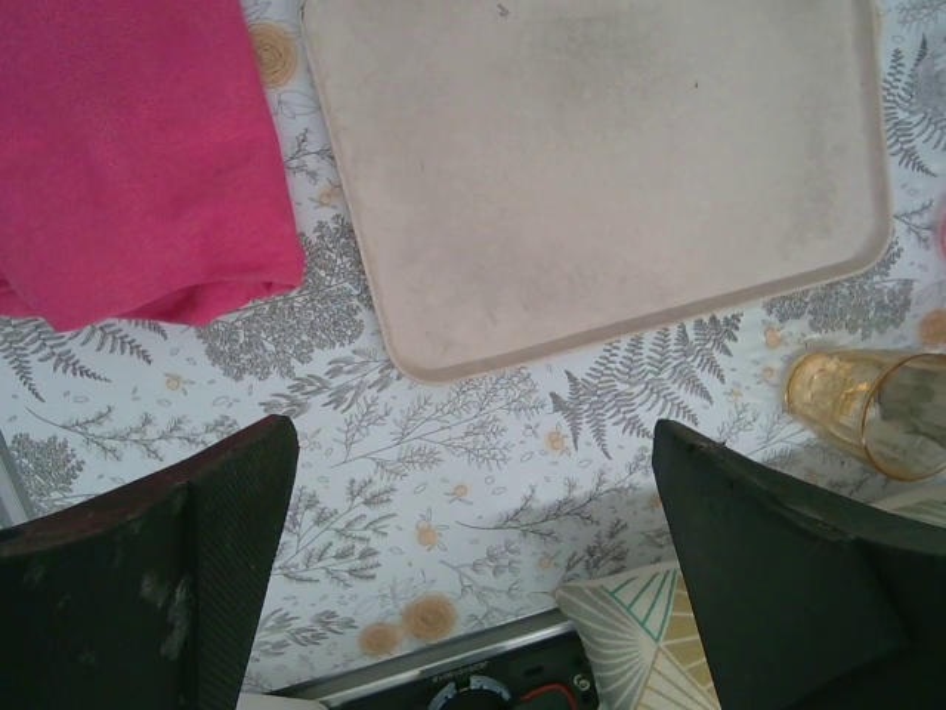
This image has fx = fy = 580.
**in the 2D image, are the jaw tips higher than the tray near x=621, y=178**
No.

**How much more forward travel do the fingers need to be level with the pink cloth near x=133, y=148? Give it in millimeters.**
205 mm.

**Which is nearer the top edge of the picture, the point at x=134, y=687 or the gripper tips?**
The gripper tips.

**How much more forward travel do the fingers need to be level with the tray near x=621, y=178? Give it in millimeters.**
271 mm.

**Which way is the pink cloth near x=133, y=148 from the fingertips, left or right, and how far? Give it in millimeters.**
187 mm to the left.

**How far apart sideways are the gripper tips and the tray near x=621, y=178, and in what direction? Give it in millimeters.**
102 mm to the right.

